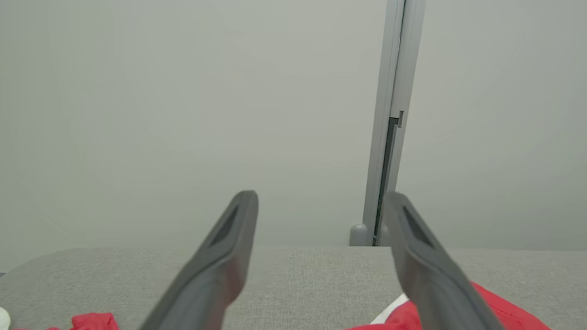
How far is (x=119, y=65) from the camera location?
68.0 cm

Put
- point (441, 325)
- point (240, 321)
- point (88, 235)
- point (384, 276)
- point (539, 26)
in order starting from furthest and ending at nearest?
1. point (88, 235)
2. point (539, 26)
3. point (384, 276)
4. point (240, 321)
5. point (441, 325)

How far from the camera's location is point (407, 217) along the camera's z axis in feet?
0.293

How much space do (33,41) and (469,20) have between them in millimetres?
827

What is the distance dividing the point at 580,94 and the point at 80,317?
0.901 metres

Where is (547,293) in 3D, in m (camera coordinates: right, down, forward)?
(0.291, 0.148, 0.341)

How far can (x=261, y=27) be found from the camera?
0.638 metres

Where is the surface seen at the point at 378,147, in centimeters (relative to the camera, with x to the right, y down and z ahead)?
(18.3, -3.8, 70.2)

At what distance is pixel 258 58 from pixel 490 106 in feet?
1.583

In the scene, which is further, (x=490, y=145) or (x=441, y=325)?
(x=490, y=145)

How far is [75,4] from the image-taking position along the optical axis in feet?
2.120

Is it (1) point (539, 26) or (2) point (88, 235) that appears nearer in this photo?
(1) point (539, 26)

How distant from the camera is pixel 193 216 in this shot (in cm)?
78.7

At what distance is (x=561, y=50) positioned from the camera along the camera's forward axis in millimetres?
605

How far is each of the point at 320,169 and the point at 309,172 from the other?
25mm

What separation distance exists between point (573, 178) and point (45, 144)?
1166 mm

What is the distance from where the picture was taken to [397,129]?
0.691 metres

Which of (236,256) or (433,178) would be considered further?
(433,178)

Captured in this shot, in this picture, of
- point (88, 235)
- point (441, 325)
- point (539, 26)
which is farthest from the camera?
point (88, 235)

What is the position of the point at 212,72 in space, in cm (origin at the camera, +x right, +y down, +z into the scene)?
(-15.5, -17.9, 67.2)

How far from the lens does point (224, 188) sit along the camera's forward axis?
756 mm

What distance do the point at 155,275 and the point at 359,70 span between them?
495 millimetres

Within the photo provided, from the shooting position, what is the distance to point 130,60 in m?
0.675
